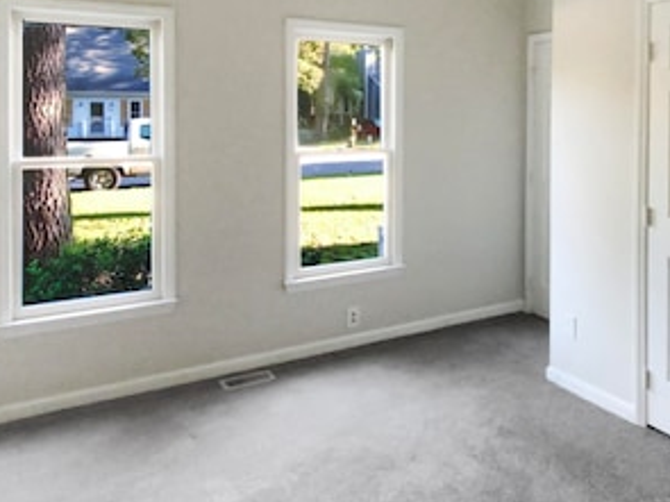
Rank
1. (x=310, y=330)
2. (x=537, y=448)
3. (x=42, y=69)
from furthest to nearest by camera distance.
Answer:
(x=310, y=330) → (x=42, y=69) → (x=537, y=448)

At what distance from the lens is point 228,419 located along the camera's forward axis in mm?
3640

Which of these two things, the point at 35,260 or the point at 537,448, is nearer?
the point at 537,448

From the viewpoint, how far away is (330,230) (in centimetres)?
464

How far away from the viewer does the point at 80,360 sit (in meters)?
3.91

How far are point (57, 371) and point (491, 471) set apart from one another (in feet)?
7.70

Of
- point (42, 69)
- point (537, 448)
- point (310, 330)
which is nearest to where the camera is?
point (537, 448)

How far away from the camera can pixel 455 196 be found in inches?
193

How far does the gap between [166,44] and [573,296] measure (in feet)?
8.77

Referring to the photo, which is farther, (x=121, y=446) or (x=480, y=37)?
(x=480, y=37)

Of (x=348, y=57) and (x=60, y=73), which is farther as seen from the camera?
(x=348, y=57)

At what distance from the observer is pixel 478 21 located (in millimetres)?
4827

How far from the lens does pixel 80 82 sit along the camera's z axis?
385cm

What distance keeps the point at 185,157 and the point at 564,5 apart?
2305mm

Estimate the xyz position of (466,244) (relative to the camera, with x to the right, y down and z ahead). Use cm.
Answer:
(101, -6, 501)

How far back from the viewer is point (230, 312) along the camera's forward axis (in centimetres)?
425

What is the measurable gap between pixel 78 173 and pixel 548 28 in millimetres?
3364

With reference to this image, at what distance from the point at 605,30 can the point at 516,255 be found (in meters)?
2.29

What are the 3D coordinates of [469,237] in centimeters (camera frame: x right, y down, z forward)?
(103, -11, 501)

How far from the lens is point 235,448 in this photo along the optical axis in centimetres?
331

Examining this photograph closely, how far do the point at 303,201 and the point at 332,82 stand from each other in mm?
815

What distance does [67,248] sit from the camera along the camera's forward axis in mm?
3959

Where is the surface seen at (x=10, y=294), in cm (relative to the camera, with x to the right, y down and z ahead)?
(-161, 21, 369)
